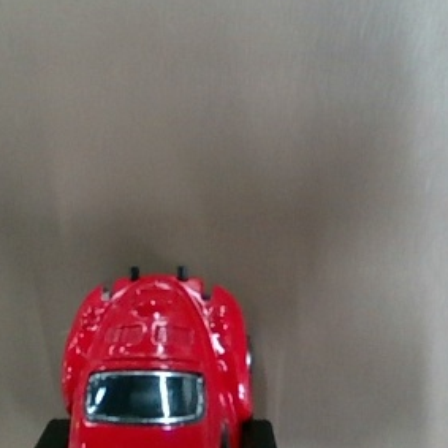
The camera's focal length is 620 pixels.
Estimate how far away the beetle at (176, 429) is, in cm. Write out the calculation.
Real size ≈ 3.8 cm
Edge pixels: (70, 431), (241, 429)
Size in the image = √((241 - 70)² + (431 - 429)²) = 171 px
Depth = focal length × real size / size in the image = 620 × 3.8 / 171 = 13.8 cm
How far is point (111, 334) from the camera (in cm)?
13.4
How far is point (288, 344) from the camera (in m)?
0.163
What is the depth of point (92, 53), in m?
0.157
